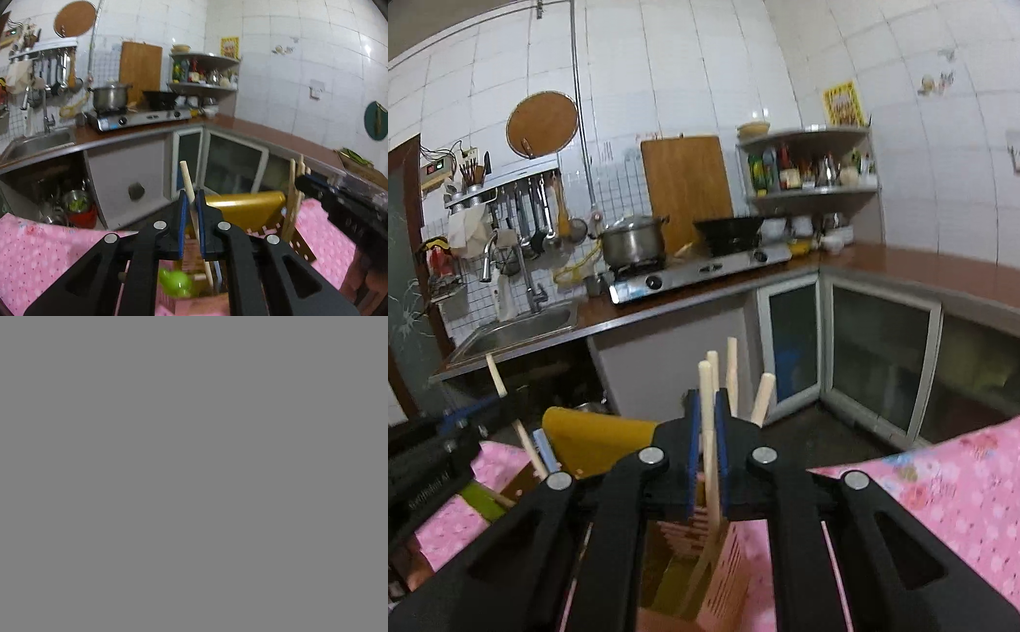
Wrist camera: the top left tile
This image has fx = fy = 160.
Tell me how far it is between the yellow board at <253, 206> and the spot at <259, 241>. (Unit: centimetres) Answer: 8.7 cm
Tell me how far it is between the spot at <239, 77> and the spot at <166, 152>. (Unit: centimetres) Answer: 113.8 cm
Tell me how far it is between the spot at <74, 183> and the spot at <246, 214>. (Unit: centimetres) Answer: 126.9 cm
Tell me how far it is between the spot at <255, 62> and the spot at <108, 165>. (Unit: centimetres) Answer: 160.5 cm
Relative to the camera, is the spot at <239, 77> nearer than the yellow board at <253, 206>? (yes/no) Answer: no
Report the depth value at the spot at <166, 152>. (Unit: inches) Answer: 45.1 in
